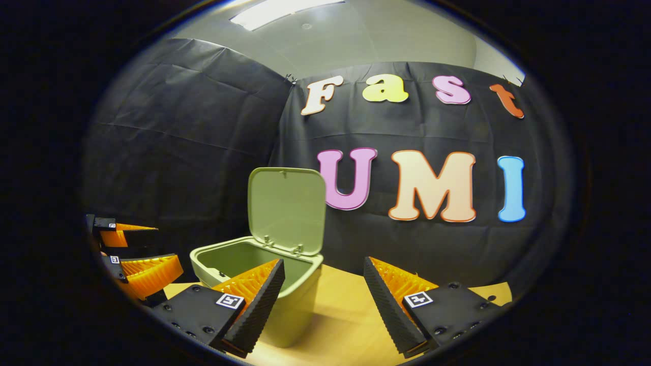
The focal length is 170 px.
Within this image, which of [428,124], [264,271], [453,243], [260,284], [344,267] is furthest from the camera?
[344,267]

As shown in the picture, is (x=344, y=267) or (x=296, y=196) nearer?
(x=296, y=196)

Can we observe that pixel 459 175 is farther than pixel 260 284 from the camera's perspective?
Yes

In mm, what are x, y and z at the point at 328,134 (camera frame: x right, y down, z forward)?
(35, -389, 829)

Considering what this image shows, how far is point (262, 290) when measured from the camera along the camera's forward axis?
0.297ft

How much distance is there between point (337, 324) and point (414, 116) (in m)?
0.946

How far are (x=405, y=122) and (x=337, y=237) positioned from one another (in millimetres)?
687

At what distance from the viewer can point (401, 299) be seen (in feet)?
0.244

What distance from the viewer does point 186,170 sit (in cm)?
64.2

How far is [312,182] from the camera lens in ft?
0.995

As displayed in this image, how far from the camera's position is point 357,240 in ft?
2.386

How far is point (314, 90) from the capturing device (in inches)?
35.75

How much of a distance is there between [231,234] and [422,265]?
3.452 ft

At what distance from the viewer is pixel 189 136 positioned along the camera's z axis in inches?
23.69

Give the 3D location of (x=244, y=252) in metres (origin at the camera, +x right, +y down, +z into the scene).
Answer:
(-0.183, 0.144, 0.348)

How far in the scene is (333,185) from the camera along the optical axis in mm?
800

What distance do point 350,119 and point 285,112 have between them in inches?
21.26
